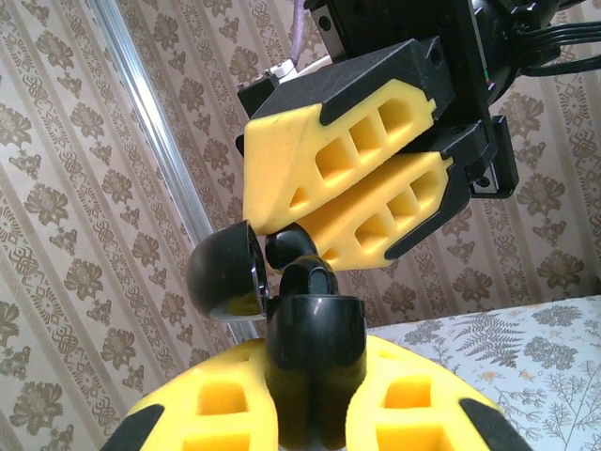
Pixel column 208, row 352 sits 0.813 m from the camera.
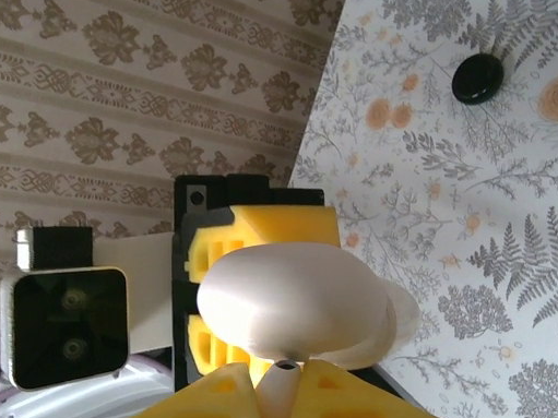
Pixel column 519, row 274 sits 0.375 m from the camera.
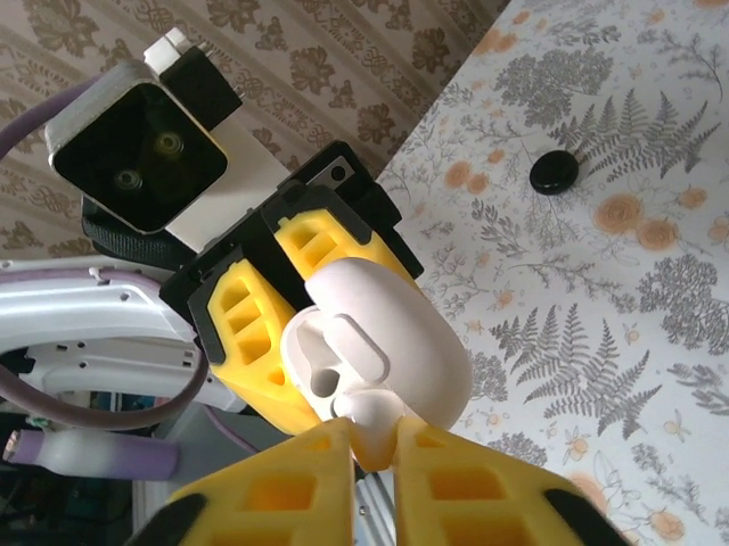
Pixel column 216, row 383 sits 0.433 m from the camera.
